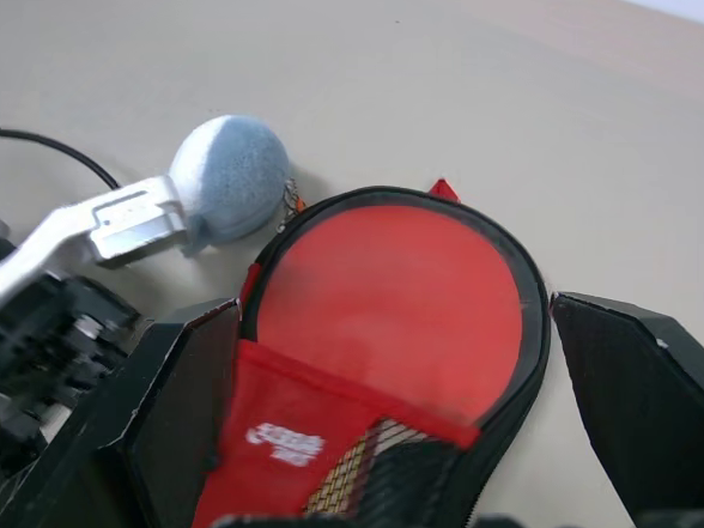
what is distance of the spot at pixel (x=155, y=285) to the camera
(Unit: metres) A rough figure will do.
It's roughly 0.28 metres from the lens.

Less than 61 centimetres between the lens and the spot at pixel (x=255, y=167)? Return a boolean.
True

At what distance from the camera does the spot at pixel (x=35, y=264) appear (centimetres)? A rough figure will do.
18 centimetres or so.

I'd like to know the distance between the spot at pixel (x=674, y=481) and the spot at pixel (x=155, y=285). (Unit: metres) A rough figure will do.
I get 0.27 metres.

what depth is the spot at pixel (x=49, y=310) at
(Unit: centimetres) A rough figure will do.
Its depth is about 18 centimetres.

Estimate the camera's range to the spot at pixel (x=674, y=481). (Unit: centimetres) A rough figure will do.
That's 7 centimetres.

